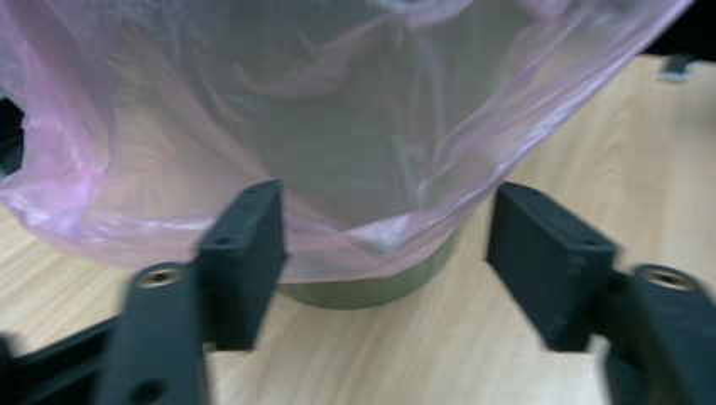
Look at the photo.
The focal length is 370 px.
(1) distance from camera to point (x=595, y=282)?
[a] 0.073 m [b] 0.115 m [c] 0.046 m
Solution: a
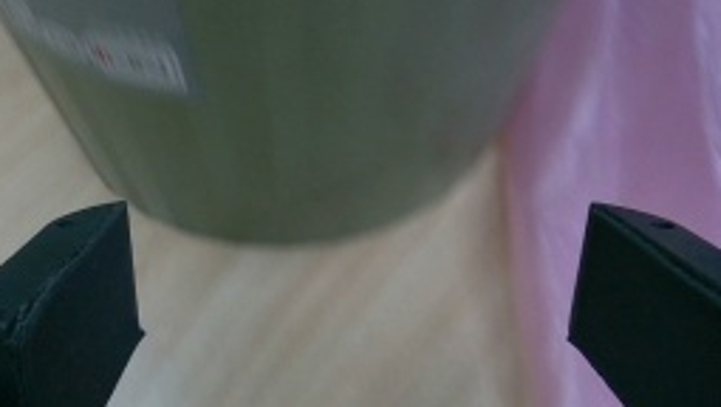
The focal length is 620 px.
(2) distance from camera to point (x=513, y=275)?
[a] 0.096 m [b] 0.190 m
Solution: b
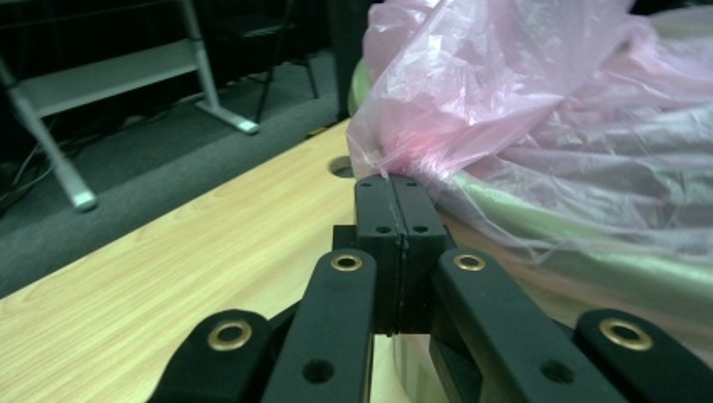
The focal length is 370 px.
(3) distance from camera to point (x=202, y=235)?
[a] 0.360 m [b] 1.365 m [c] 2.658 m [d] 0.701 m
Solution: a
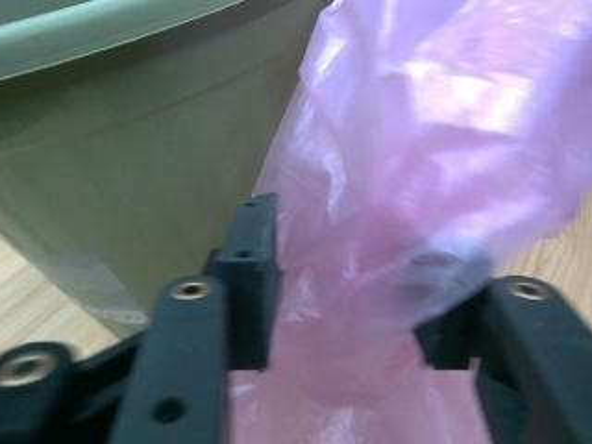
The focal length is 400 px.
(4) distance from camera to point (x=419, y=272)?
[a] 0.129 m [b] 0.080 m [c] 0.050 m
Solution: b
